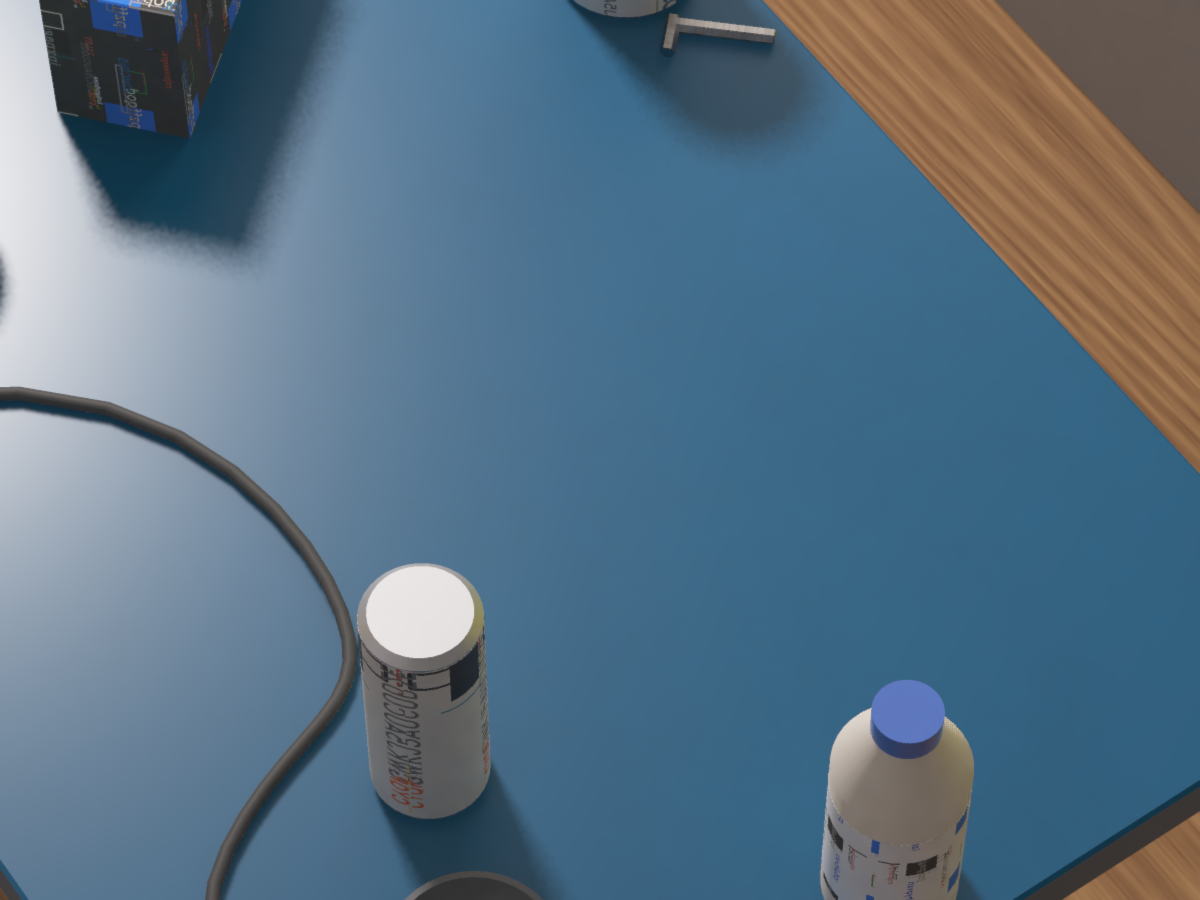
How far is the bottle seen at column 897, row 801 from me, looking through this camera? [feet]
6.0ft
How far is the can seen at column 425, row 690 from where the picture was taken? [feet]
6.1ft
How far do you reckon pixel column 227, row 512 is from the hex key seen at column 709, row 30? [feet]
1.2ft
